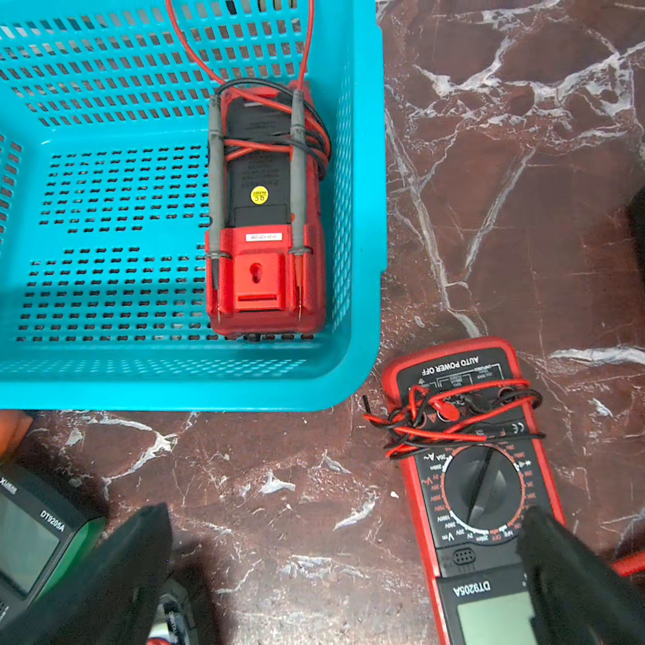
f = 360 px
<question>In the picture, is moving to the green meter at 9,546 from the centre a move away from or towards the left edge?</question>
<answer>towards</answer>
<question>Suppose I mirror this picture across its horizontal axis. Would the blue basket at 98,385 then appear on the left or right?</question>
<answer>left</answer>
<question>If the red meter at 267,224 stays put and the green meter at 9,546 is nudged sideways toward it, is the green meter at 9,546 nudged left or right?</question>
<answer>right</answer>
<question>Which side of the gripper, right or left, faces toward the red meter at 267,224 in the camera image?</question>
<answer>left</answer>
